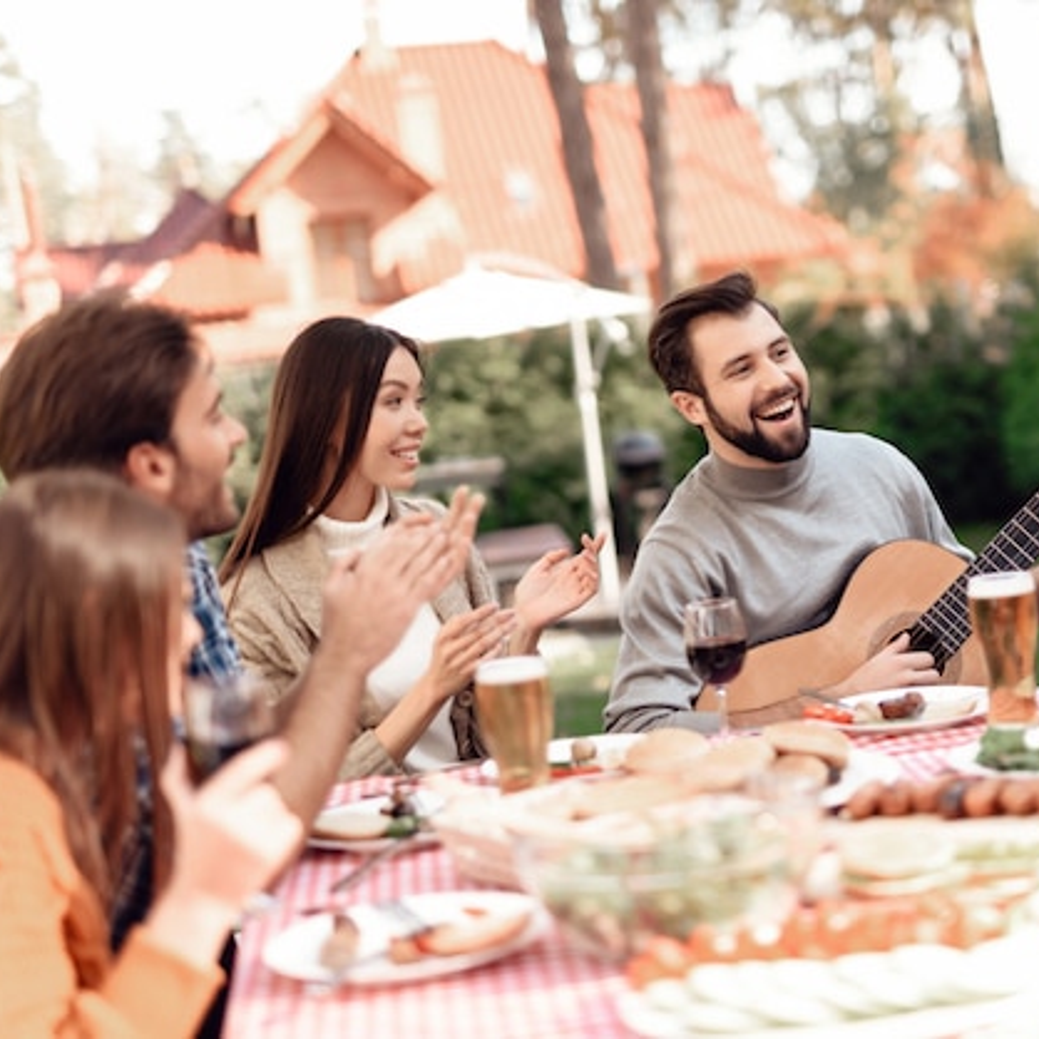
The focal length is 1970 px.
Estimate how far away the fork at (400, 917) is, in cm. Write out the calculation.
Edges: (379, 901), (418, 936)
True size parallel to the image plane ≈ 6.4 cm
Apparent size = √((418 − 379)² + (936 − 901)²) = 52 px
Depth = focal length × true size / apparent size = 1970 × 6.4 / 52 = 242.5 cm
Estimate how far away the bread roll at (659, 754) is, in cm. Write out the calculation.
Edges: (621, 762), (708, 742)
True size parallel to the image plane ≈ 13.2 cm
Apparent size = √((708 − 621)² + (762 − 742)²) = 89 px
Depth = focal length × true size / apparent size = 1970 × 13.2 / 89 = 292.2 cm
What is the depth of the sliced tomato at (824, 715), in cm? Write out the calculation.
Edges: (803, 708), (854, 718)
True size parallel to the image plane ≈ 9.2 cm
Apparent size = √((854 − 803)² + (718 − 708)²) = 52 px
Depth = focal length × true size / apparent size = 1970 × 9.2 / 52 = 348.5 cm
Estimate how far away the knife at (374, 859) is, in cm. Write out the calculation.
Edges: (328, 890), (428, 832)
True size parallel to the image plane ≈ 16.4 cm
Apparent size = √((428 − 328)² + (890 − 832)²) = 116 px
Depth = focal length × true size / apparent size = 1970 × 16.4 / 116 = 278.5 cm
